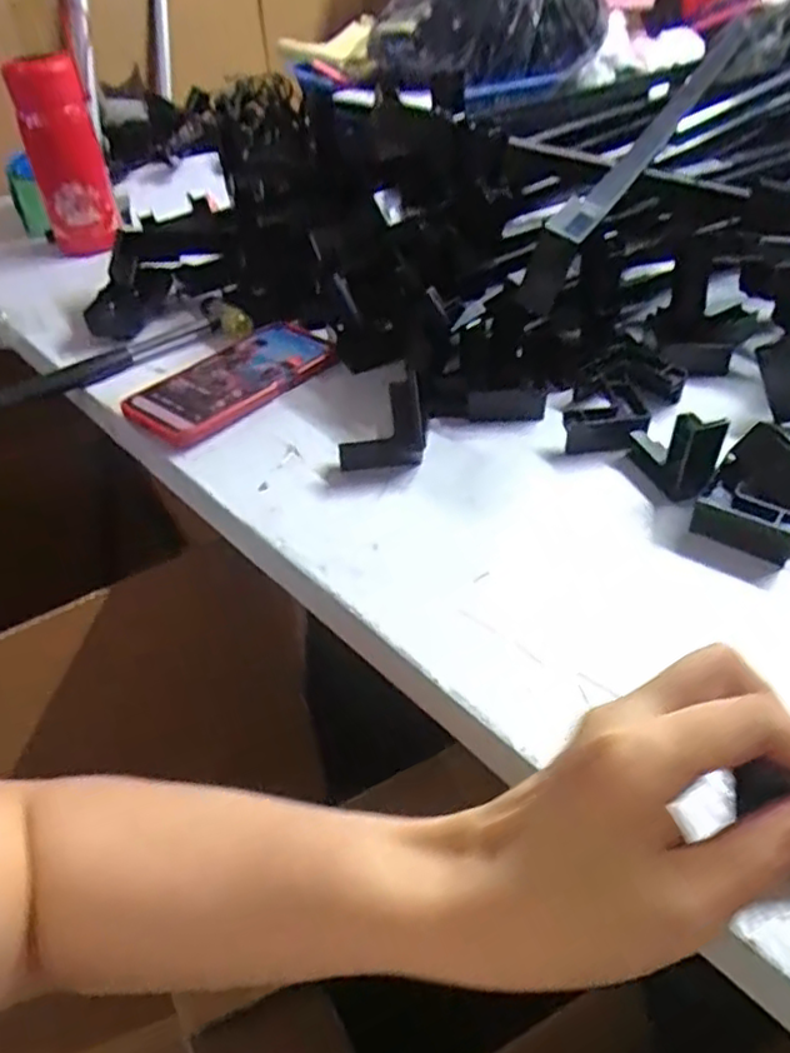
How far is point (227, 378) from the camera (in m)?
0.578
